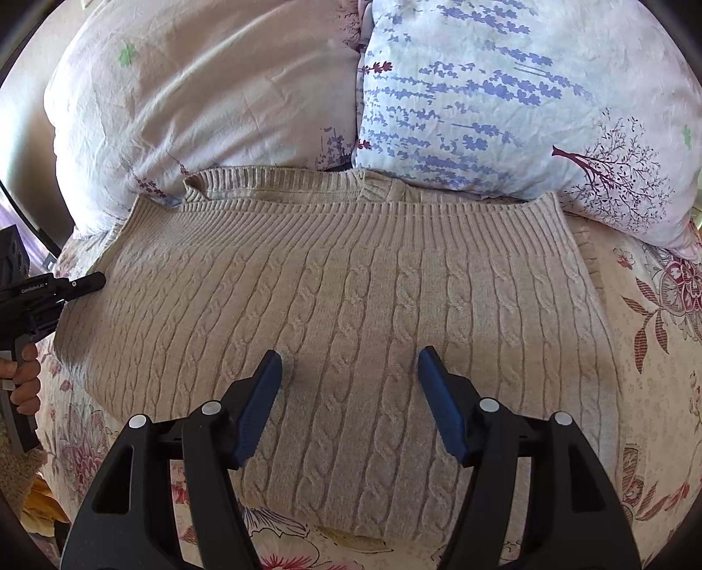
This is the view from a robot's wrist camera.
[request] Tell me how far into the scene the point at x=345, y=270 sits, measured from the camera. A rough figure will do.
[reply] 6 in
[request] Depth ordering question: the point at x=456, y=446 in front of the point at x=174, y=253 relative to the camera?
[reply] yes
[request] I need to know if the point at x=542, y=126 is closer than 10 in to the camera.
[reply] yes
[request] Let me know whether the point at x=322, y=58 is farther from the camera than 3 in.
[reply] yes
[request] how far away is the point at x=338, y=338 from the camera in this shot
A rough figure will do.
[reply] 5 in
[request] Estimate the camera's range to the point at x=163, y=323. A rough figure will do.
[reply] 6 in
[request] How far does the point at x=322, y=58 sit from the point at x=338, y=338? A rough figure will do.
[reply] 8 in
